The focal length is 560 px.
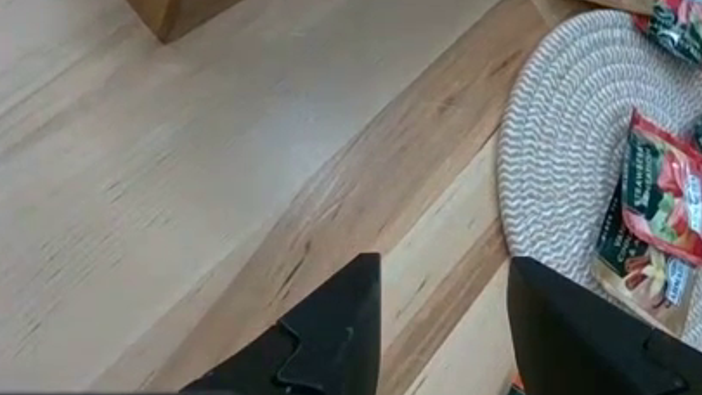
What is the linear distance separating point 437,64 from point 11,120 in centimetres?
15.9

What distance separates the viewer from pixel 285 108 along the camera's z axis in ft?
0.697

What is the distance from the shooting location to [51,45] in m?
0.183

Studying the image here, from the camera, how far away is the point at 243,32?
20.9 cm

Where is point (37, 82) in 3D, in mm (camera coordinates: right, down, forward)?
(-96, -36, 180)

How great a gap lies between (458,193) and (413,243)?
0.104 feet

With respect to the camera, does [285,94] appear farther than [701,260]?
No

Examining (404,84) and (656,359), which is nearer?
(656,359)

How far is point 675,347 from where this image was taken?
0.066m

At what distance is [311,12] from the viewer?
221mm

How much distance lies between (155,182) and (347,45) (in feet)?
0.299

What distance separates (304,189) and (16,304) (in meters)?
0.095

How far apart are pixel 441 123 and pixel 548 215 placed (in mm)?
67

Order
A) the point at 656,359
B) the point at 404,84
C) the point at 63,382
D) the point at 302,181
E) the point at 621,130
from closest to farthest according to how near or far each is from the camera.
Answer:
1. the point at 656,359
2. the point at 63,382
3. the point at 302,181
4. the point at 404,84
5. the point at 621,130

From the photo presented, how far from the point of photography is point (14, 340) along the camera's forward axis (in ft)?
0.563

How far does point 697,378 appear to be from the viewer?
59 mm

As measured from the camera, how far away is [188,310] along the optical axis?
0.192 metres

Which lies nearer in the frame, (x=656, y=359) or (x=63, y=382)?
(x=656, y=359)

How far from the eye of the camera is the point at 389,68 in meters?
0.233

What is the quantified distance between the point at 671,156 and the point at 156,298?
0.258 metres

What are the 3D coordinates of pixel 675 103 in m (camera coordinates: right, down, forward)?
(0.185, -0.054, 0.302)

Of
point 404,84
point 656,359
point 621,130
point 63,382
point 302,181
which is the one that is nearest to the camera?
point 656,359

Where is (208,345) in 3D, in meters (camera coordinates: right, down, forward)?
(-0.047, 0.049, 0.193)
